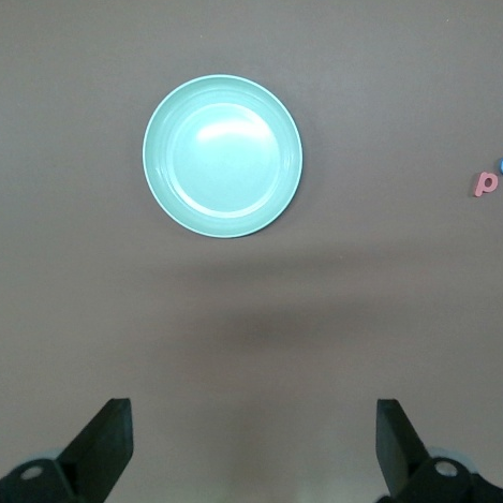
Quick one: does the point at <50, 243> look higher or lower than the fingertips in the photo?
The point at <50, 243> is higher in the photo.
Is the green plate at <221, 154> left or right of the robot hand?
The answer is left.
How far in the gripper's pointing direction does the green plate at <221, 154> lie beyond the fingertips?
About 0.380 m.
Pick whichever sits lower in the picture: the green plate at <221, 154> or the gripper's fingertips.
In the picture, the gripper's fingertips appear lower than the green plate at <221, 154>.
